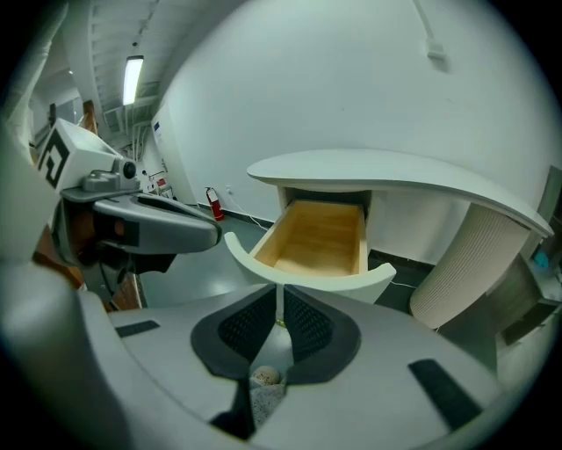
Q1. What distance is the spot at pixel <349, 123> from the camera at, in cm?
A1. 56.8

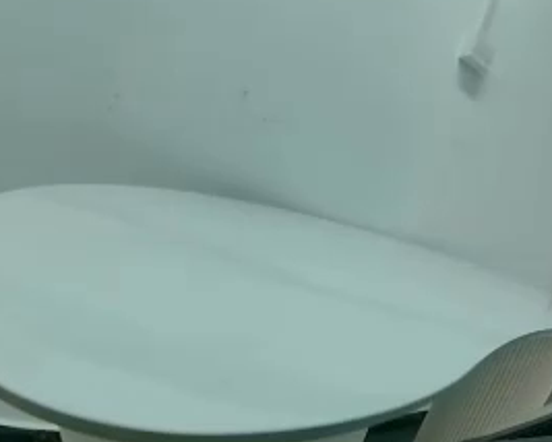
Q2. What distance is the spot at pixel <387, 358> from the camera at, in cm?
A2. 15.6

